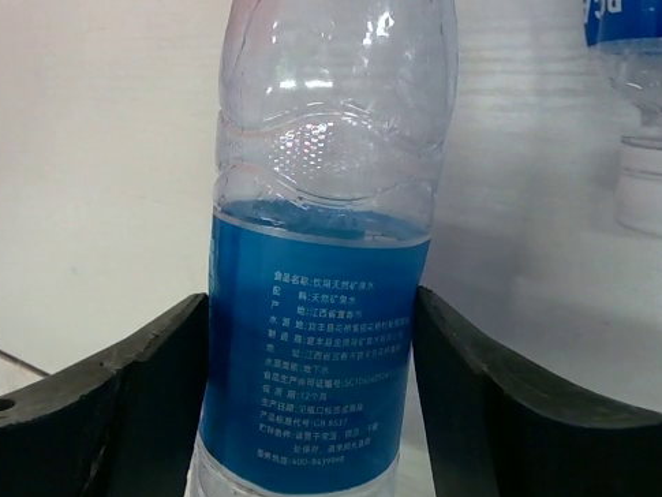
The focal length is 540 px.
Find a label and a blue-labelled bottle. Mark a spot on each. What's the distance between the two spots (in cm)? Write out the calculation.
Label: pixel (309, 311), depth ≈ 12.4 cm
Blue-labelled bottle: pixel (339, 75), depth ≈ 13.5 cm
Difference across the image ≈ 5.8 cm
Depth difference = 13.5 - 12.4 = 1.1 cm
Distance = √(difference across the image² + depth difference²) = √(5.8² + 1.1²) = 5.9 cm
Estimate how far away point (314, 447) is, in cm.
12.8
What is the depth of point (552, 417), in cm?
6.3
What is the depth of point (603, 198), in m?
0.170
